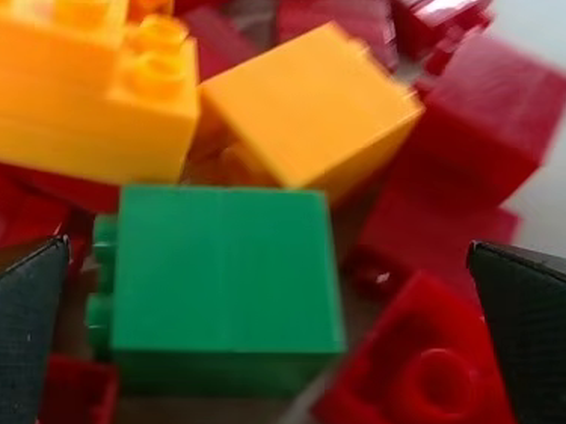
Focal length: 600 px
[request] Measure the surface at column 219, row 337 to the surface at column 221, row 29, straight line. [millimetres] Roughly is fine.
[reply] 91 mm.
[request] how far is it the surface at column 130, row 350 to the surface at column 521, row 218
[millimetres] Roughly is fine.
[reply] 90 mm.
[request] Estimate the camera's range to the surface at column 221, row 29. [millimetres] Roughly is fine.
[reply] 152 mm.
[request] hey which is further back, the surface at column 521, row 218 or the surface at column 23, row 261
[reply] The surface at column 521, row 218.
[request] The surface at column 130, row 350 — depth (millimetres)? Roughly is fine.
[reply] 88 mm.
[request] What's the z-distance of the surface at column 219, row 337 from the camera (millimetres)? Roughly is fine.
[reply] 90 mm.
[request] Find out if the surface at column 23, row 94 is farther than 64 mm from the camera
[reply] Yes.
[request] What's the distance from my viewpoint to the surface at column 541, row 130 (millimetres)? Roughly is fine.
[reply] 131 mm.
